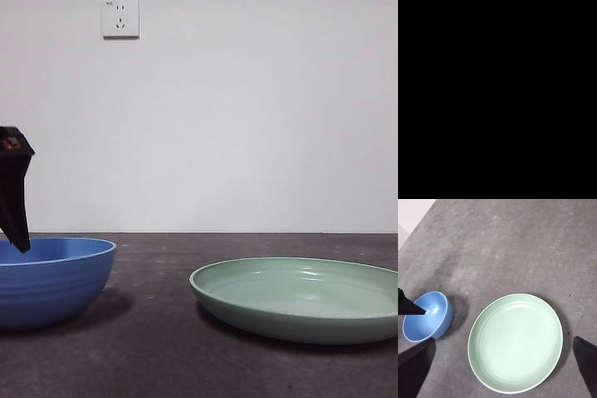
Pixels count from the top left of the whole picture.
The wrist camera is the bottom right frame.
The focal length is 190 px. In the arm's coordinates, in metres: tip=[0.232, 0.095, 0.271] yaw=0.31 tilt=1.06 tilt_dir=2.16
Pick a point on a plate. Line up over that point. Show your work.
Plate: pixel (515, 342)
Where the gripper would land: (570, 397)
Gap right in the picture ≈ -0.087 m
Gap up in the picture ≈ 0.102 m
Picture right, in the arm's axes = (cos(yaw), sin(yaw)) = (cos(0.31), sin(0.31)) = (0.952, 0.305)
Picture up, in the arm's axes = (-sin(yaw), cos(yaw)) = (-0.305, 0.952)
Move = gap right * picture right + gap up * picture up = -0.087 * (0.952, 0.305) + 0.102 * (-0.305, 0.952) = (-0.114, 0.071) m
New position = tip + move = (0.232, 0.095) + (-0.114, 0.071) = (0.118, 0.166) m
Length of the move = sqrt((-0.114)^2 + 0.071^2) = 0.134 m
Lined up before moving (within 0.02 m)? 0.134 >= 0.02, so no
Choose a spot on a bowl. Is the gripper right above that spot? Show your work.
Bowl: pixel (428, 316)
Where the gripper would land: (570, 397)
Gap right in the picture ≈ -0.326 m
Gap up in the picture ≈ 0.205 m
Picture right, in the arm's axes = (cos(yaw), sin(yaw)) = (cos(0.31), sin(0.31)) = (0.952, 0.305)
Picture up, in the arm's axes = (-sin(yaw), cos(yaw)) = (-0.305, 0.952)
Move = gap right * picture right + gap up * picture up = -0.326 * (0.952, 0.305) + 0.205 * (-0.305, 0.952) = (-0.373, 0.096) m
New position = tip + move = (0.232, 0.095) + (-0.373, 0.096) = (-0.141, 0.191) m
Length of the move = sqrt((-0.373)^2 + 0.096^2) = 0.385 m
Lined up (within 0.02 m)? 0.385 >= 0.02, so no
